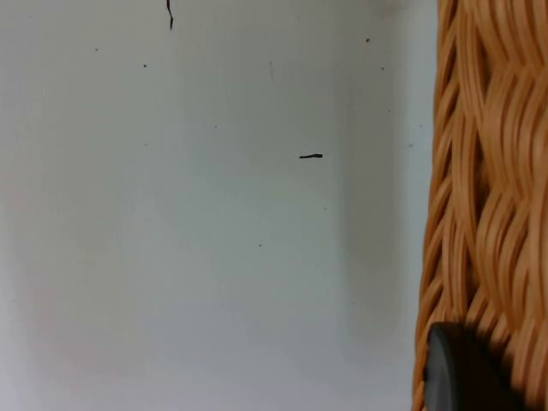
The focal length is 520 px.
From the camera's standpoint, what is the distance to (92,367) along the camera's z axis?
10.37 inches

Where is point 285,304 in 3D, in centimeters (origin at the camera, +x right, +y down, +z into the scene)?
(0.5, 5.2, 30.4)

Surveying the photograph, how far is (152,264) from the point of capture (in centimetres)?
26.8

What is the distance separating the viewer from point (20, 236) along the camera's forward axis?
0.241 m

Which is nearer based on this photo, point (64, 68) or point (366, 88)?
point (64, 68)

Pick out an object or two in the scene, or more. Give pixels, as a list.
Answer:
- basket (484, 189)

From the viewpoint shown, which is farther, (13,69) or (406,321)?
(406,321)

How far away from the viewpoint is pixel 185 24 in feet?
0.829

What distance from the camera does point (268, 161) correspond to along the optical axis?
28.0 cm

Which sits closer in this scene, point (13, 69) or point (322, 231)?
point (13, 69)

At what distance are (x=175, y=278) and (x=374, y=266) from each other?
12.3 centimetres

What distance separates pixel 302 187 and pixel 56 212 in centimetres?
12.6

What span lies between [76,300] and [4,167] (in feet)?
0.229

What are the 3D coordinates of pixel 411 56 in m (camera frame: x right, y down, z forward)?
(0.080, -0.094, 0.314)

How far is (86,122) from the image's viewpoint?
24.6 cm

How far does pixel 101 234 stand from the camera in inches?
10.06

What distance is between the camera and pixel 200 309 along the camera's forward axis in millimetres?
282
